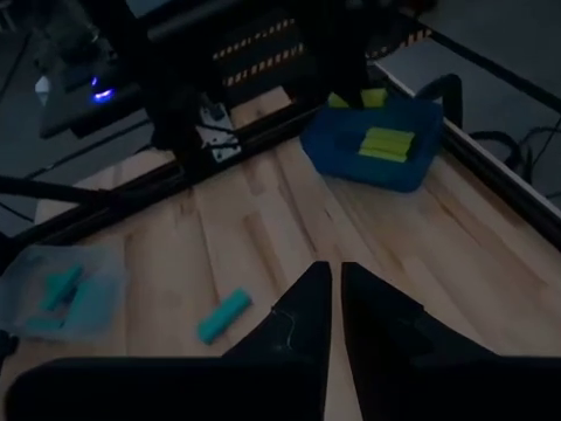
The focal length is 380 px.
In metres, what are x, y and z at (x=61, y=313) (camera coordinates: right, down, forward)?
(-0.321, 0.152, 0.571)

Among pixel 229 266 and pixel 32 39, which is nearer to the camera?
pixel 229 266

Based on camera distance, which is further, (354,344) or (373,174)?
(373,174)

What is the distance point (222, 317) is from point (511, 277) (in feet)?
1.126

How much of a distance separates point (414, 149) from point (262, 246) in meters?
0.273

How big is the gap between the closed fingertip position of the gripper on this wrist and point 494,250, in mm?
399

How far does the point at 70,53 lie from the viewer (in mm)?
1129

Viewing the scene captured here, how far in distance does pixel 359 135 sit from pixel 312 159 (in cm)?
9.6

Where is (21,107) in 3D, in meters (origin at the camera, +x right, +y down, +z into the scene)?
(-2.441, -0.976, 3.692)

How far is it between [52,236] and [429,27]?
8.298 feet

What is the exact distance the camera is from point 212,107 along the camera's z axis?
2.533ft

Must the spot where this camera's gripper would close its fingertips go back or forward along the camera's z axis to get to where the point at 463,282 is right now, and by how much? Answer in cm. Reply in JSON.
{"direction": "forward", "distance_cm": 31.0}

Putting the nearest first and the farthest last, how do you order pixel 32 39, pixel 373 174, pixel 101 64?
pixel 373 174, pixel 101 64, pixel 32 39

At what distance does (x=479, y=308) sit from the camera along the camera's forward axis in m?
0.395

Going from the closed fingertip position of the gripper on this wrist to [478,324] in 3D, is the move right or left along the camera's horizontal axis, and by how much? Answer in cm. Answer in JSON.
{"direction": "right", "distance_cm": 19.1}

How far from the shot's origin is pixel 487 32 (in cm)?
219.8

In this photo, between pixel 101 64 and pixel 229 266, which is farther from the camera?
pixel 101 64

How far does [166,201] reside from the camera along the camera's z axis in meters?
0.692

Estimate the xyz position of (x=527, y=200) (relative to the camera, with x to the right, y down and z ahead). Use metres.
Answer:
(0.297, -0.012, 0.440)

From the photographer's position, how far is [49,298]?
586mm

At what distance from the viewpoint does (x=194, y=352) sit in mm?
477

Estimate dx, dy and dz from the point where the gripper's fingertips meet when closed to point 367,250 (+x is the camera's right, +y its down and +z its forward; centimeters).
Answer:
(9.7, 3.3, 37.9)

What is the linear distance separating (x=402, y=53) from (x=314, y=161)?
2105 mm

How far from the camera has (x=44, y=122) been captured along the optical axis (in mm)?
936

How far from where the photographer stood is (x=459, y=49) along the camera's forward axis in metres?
2.149

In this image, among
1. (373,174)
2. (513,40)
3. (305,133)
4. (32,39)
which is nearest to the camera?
(373,174)

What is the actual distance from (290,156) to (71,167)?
97.67 inches
